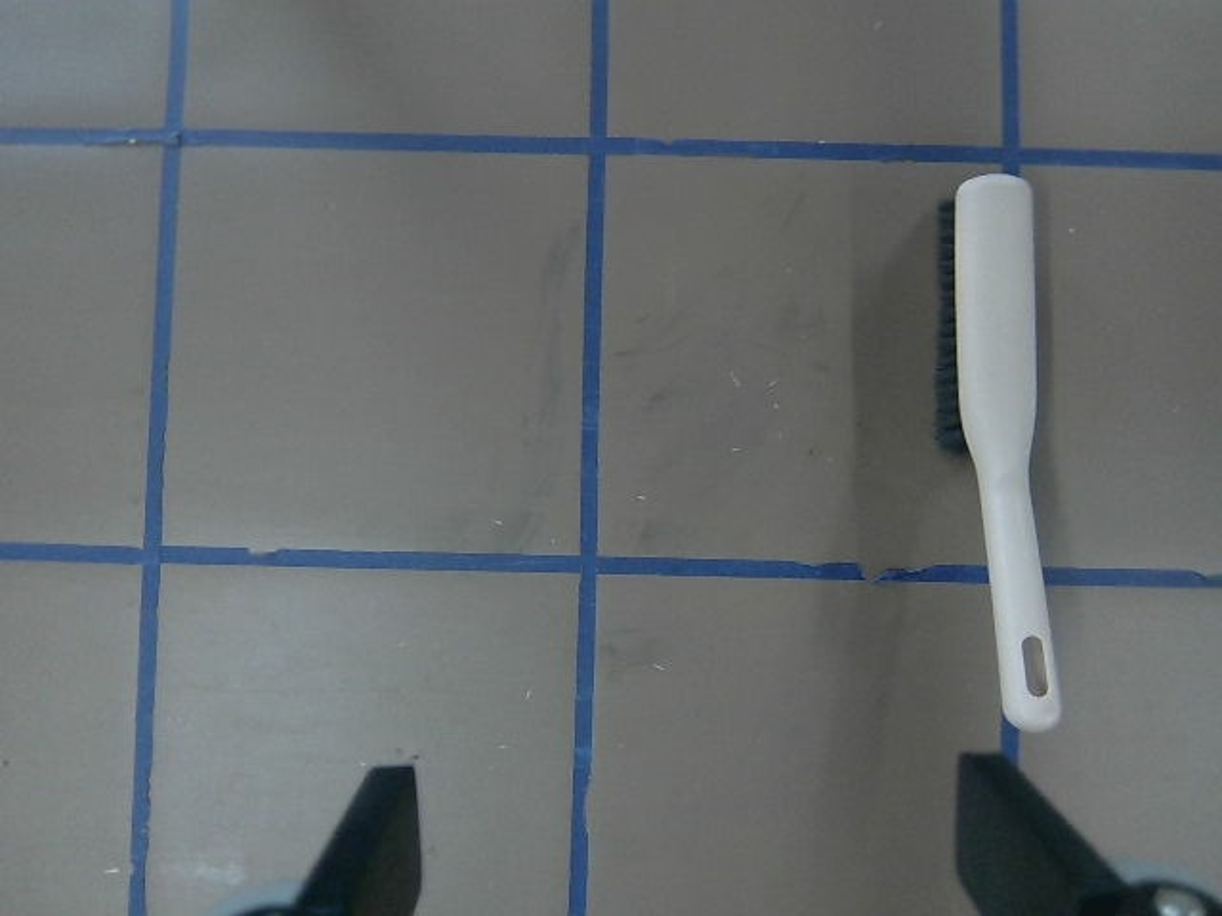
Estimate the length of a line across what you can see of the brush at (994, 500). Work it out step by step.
Physical size ≈ 26.5 cm
Endpoints: (975, 179), (1007, 718)
Size in pixels = √((1007 − 975)² + (718 − 179)²) = 540 px
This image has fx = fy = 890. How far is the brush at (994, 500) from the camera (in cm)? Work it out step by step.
Distance = focal length × physical size ÷ size in pixels = 890 × 26.5 ÷ 540 = 43.7 cm
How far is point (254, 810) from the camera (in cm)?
49.2
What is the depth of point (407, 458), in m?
0.497
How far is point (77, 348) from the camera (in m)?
0.498
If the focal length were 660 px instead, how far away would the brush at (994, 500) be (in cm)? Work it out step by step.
Distance = focal length × physical size ÷ size in pixels = 660 × 26.5 ÷ 540 = 32.4 cm
